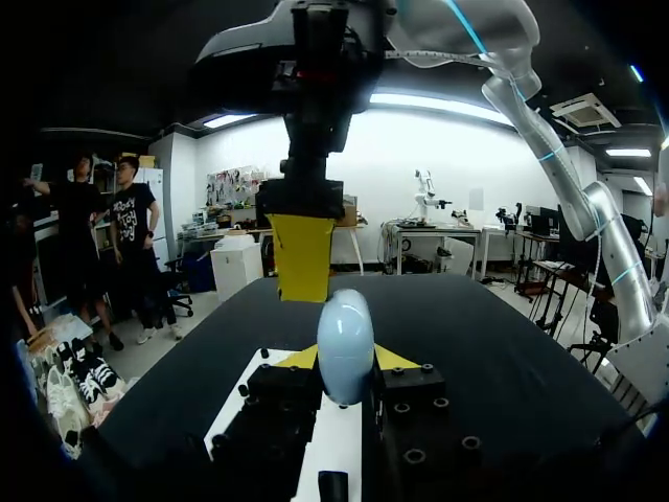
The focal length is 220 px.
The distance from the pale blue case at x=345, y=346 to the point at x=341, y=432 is 156 mm.
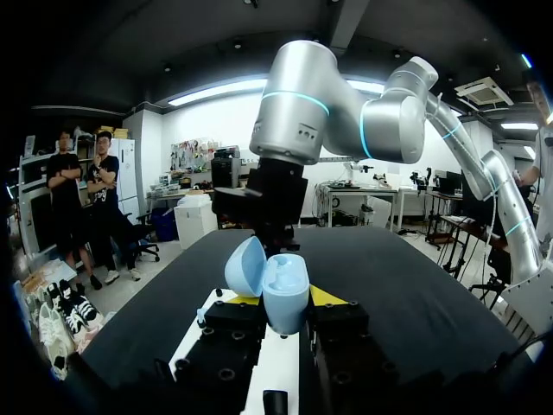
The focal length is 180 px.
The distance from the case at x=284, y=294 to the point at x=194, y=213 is 2201 mm.
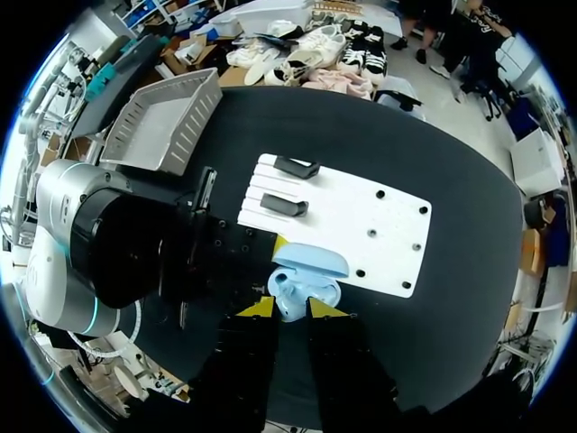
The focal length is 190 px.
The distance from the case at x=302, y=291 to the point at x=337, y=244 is 162 mm.
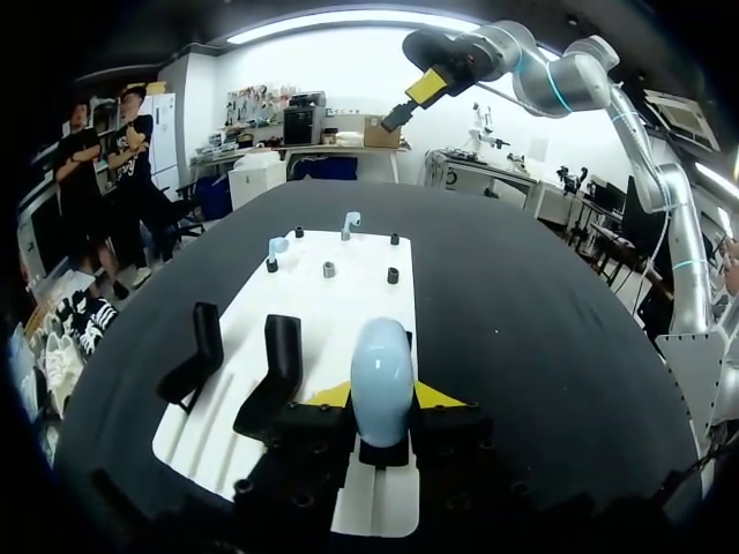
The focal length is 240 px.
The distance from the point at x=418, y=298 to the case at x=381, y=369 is 152 mm.
